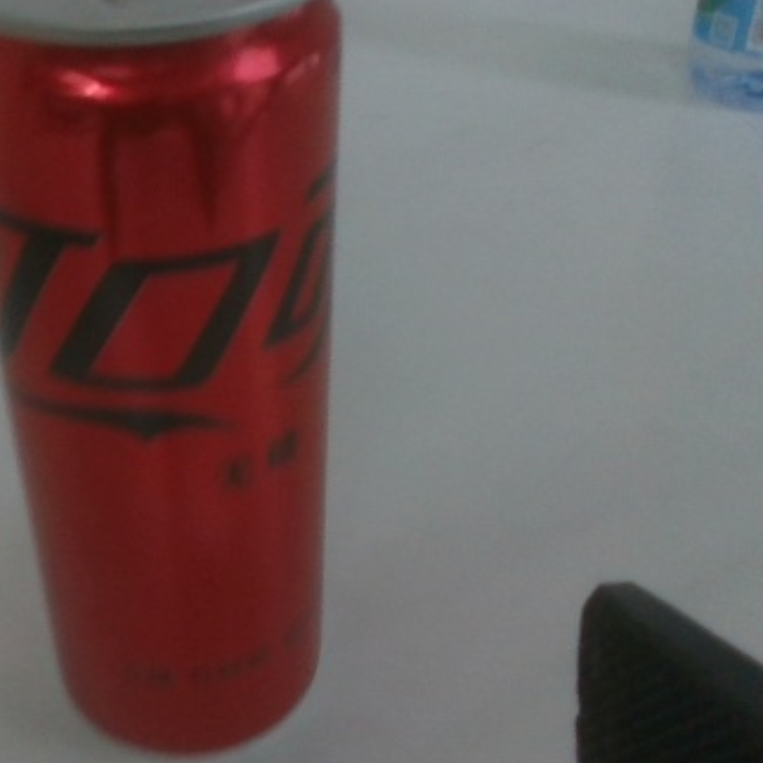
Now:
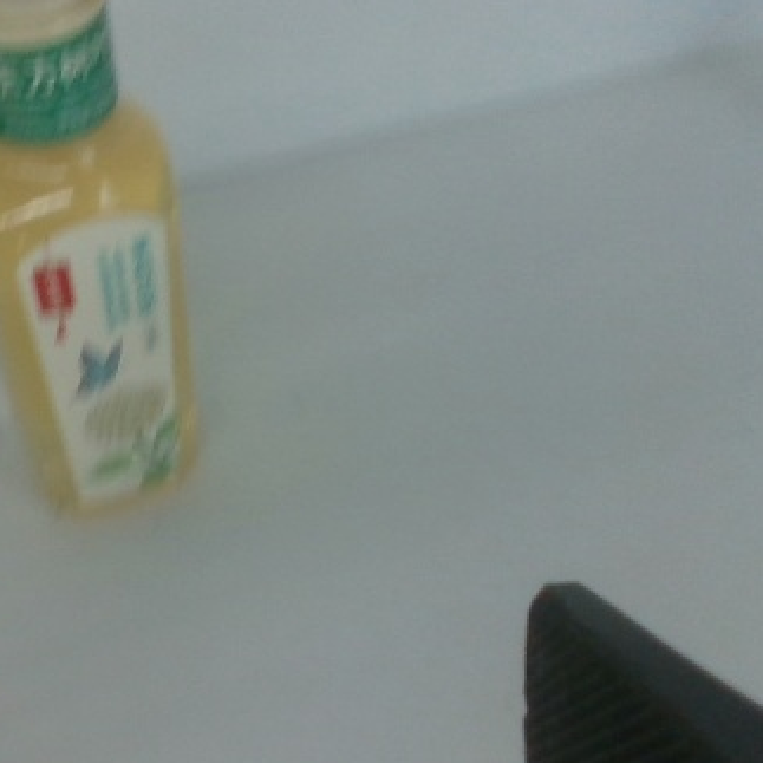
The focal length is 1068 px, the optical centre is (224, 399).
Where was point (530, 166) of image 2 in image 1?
hidden
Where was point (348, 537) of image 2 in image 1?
out of view
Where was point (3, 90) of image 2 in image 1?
out of view
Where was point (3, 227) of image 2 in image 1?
out of view
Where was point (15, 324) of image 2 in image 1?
out of view
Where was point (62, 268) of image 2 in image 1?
out of view
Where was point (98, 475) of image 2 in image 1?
out of view
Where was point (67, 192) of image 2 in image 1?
out of view
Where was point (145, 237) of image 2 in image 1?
out of view
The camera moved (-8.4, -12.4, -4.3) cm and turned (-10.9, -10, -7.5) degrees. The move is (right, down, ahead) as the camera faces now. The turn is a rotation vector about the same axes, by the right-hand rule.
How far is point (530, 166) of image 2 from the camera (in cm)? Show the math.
Match in image 1: hidden, so can't triangulate
Depth ≈ 51.2 cm
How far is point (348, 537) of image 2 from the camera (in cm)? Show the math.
Match in image 1: out of view, so can't triangulate
Depth ≈ 37.6 cm
